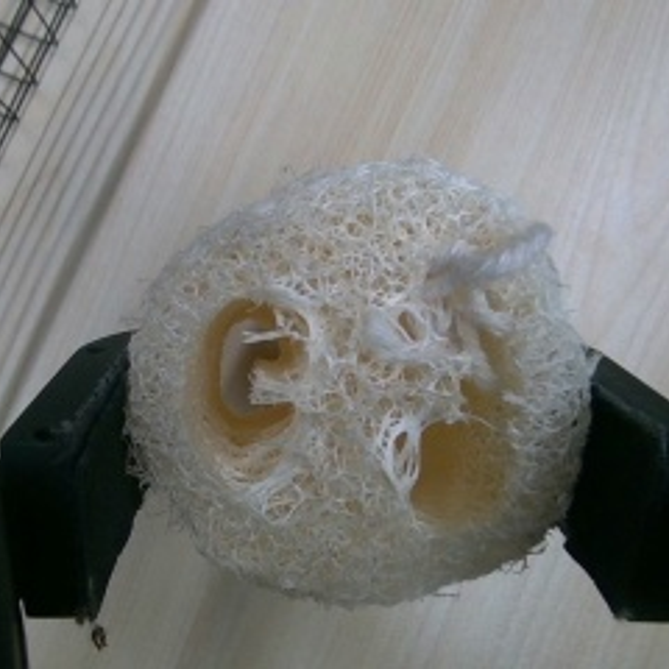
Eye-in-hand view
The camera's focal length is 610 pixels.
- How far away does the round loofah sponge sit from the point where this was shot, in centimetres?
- Roughly 6.5 cm.
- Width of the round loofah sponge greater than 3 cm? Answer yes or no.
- Yes.
